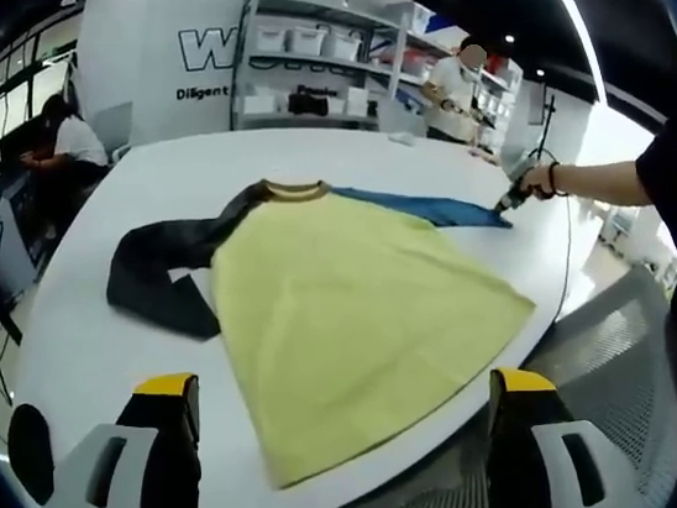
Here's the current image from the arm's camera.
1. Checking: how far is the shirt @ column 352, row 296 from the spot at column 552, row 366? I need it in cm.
26.6 centimetres
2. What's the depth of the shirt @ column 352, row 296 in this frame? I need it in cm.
28.1 centimetres
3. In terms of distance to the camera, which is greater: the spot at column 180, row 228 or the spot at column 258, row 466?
the spot at column 180, row 228
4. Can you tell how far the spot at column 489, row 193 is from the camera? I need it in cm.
72.7 centimetres
